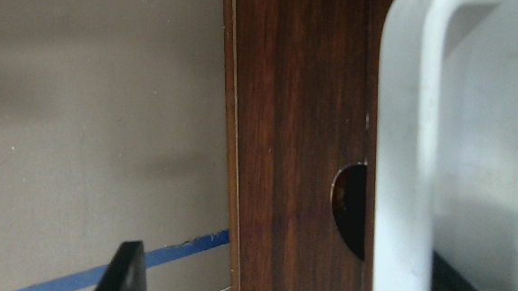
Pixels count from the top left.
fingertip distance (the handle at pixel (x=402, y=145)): 8.1 centimeters.
